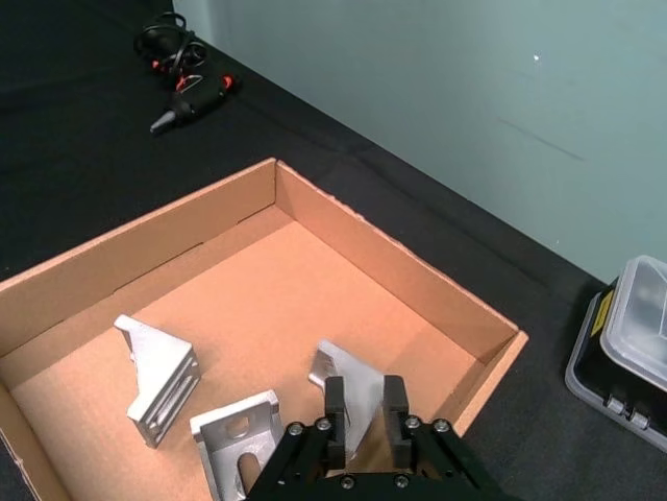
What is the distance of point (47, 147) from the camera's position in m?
0.330

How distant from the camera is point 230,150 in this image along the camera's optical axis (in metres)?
0.361

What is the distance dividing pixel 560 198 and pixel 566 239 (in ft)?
0.214

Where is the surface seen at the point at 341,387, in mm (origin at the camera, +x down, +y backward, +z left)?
(50, -151, -3)

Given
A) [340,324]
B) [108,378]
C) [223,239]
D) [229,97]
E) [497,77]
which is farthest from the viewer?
[497,77]

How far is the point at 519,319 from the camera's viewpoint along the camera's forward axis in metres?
0.275

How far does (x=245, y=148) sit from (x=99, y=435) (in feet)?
0.822

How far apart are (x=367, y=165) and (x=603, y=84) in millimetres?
323

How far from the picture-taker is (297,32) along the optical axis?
771 mm

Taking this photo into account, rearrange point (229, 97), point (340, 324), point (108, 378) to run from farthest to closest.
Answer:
point (229, 97) > point (340, 324) > point (108, 378)

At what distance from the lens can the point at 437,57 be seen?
59.7 centimetres

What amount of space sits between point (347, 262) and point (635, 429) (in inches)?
7.53

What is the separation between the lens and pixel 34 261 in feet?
0.837

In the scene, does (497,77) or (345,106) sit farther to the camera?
(345,106)

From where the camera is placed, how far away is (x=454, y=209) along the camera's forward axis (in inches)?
13.54

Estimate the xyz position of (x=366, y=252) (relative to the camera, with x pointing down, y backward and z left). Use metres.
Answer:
(0.001, -0.272, -0.022)

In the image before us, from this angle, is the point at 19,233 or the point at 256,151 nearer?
the point at 19,233

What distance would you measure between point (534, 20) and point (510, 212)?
26.6 centimetres

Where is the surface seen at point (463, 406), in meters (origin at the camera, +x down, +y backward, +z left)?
(0.073, -0.191, -0.061)

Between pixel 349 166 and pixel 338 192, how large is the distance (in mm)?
38

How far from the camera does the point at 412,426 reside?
0.451 ft

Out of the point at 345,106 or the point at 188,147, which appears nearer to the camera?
the point at 188,147

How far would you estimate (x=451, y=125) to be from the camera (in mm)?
635
